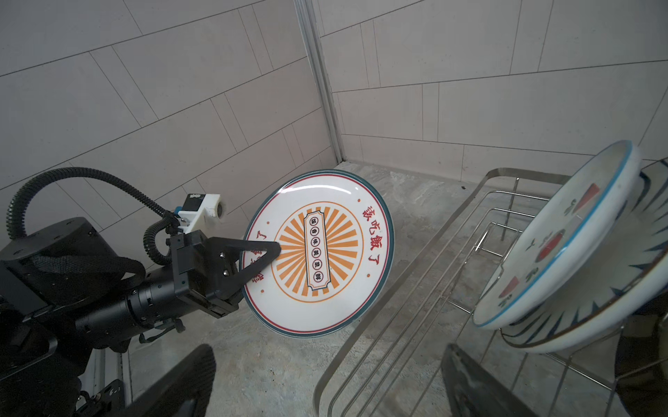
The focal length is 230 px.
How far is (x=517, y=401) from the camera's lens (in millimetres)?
63

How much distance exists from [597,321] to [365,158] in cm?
66.7

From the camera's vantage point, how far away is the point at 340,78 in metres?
0.669

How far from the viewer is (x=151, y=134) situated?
509mm

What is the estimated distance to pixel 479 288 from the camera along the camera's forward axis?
0.345 m

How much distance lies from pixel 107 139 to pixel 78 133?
4.1cm

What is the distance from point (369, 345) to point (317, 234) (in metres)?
0.178

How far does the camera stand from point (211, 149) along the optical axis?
591 mm

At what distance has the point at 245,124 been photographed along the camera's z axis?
0.623 m

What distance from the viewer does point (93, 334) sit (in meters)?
0.233

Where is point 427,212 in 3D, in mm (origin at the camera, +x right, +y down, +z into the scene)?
(225, -24, 496)

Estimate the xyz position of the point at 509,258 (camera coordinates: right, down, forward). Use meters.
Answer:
(0.251, 0.041, 0.312)

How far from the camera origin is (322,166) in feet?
2.700

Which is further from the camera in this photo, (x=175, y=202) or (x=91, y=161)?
(x=175, y=202)

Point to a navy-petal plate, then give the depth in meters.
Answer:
(592, 322), 0.157 meters

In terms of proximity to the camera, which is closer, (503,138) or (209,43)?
(503,138)

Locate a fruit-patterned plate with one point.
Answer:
(557, 249)

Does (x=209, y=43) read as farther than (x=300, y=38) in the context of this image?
No

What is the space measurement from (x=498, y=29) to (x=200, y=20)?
574 millimetres
